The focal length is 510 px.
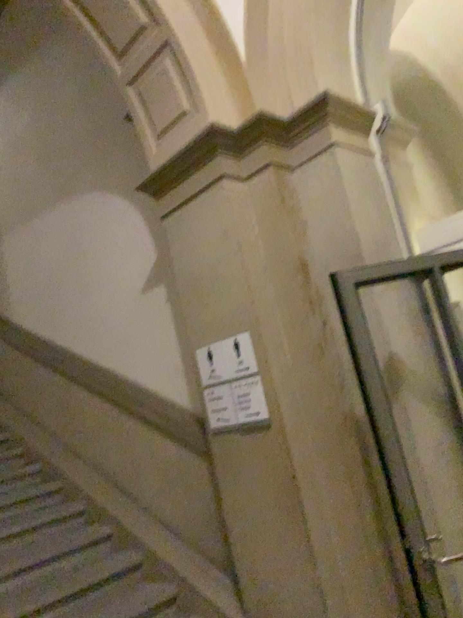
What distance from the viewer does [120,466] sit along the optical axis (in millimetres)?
3717

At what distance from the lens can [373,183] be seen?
2510 millimetres

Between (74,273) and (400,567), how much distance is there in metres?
3.34

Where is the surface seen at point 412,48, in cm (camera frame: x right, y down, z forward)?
(162, -226, 457)

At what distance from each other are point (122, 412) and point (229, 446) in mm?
1315

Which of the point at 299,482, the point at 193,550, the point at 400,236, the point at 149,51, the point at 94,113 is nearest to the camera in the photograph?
the point at 299,482

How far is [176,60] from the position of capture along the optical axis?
2676 mm

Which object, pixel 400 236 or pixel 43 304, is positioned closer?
pixel 400 236

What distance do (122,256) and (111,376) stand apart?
0.90 m

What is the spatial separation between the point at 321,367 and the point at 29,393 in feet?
11.3

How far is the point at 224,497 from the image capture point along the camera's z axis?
2.72m

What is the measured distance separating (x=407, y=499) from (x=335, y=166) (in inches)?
60.2

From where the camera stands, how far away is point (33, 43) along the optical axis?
15.3 feet

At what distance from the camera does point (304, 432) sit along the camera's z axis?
2398 millimetres

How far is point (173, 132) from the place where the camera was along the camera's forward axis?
2877 millimetres

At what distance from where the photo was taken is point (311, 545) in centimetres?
231

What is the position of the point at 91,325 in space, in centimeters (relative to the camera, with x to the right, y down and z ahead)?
(-114, 19, 423)

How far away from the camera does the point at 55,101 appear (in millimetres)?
4520

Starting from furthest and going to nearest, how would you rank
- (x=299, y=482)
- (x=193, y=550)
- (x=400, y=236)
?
(x=193, y=550), (x=400, y=236), (x=299, y=482)

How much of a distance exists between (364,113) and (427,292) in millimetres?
956

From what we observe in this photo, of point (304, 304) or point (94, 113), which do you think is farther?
point (94, 113)

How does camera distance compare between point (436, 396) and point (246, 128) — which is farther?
point (246, 128)

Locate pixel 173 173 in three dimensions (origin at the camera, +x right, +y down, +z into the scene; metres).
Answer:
(-0.31, -0.70, 2.81)
